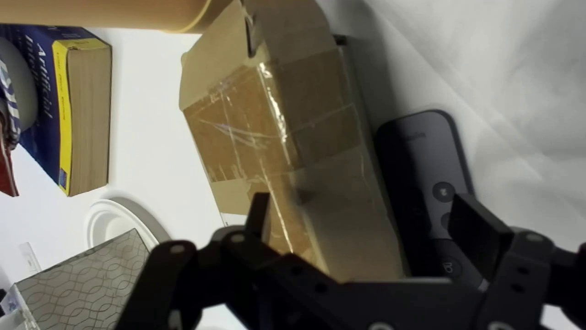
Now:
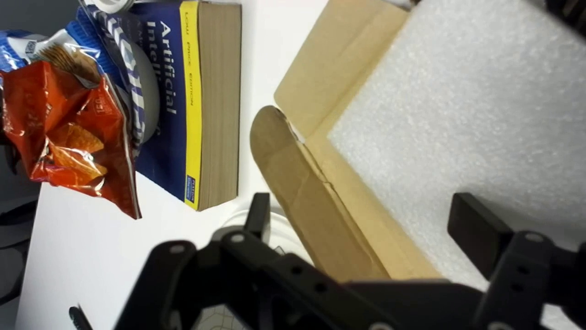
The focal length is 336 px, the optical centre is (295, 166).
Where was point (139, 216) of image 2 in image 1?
[16, 194]
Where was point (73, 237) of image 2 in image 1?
out of view
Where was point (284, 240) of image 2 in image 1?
[136, 226]
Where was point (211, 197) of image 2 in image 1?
[82, 187]
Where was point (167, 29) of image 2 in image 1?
[43, 52]
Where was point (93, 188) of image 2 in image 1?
out of view
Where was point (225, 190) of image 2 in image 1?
[94, 180]
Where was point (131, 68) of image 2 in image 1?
[6, 85]
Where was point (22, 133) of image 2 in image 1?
out of view
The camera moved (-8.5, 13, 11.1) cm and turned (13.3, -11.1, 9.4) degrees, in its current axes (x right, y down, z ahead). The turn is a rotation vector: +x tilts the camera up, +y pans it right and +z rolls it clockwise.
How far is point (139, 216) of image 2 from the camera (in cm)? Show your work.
Match in image 1: (16, 194)
Lens distortion: small
Corrected for the turn = (16, 194) rotated by (-13.3, 11.1, -9.4) degrees = (113, 305)
Disparity in y = 305 − 216 = 89 px
Pixels from centre = 305 − 166 = 139 px
Depth = (focal length × move down − pixels from centre × move ahead) / disparity = (336 × 13 − 139 × 11.1) / 89 = (4368 − 1542.9) / 89 = 2825.1 / 89 = 31.7 cm
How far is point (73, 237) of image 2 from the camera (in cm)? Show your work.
Match in image 1: out of view, so can't triangulate
Depth by eye ≈ 83.9 cm
